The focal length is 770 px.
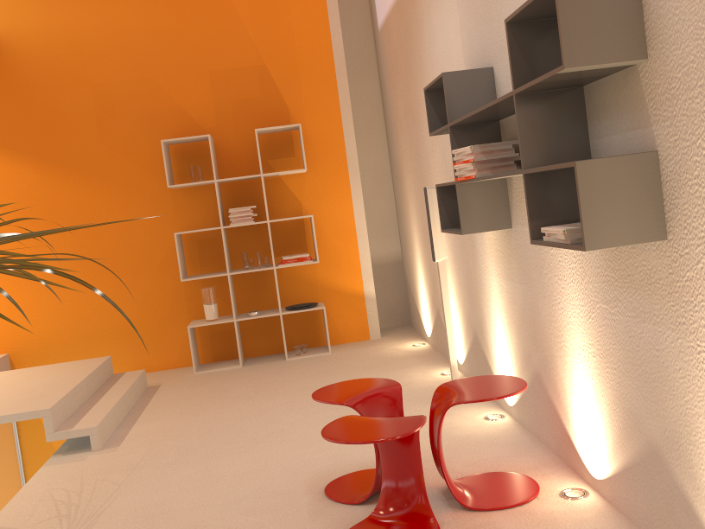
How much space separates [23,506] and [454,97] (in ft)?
9.60

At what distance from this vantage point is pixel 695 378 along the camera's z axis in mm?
2200

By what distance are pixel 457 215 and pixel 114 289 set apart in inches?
150

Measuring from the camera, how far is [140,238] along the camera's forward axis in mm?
6834

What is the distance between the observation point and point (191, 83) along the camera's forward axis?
6783 mm

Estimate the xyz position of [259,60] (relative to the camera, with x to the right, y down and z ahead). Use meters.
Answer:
(-0.83, -1.82, 6.82)

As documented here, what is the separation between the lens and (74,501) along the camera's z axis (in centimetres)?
382

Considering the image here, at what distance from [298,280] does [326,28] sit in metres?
2.30

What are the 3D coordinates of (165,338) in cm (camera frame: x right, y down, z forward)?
(-168, 66, 692)

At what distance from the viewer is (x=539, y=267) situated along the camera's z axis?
3.42 metres

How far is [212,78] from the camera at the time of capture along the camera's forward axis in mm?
6794

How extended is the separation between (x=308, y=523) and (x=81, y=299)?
4.32 metres

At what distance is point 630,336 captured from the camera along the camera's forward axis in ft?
8.49

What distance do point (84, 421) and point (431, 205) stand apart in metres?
2.52

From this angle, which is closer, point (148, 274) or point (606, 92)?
point (606, 92)

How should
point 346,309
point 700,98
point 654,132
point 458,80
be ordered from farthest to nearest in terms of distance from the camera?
point 346,309
point 458,80
point 654,132
point 700,98

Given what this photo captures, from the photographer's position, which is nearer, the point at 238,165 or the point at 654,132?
the point at 654,132

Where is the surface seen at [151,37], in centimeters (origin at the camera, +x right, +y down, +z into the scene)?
(-177, -200, 672)

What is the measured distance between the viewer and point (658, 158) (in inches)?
87.4

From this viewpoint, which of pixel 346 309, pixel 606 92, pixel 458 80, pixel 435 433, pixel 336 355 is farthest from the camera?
pixel 346 309

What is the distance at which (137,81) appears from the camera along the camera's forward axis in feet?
22.1

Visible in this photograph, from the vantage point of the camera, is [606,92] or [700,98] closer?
[700,98]

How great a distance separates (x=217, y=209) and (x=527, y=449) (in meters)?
4.04
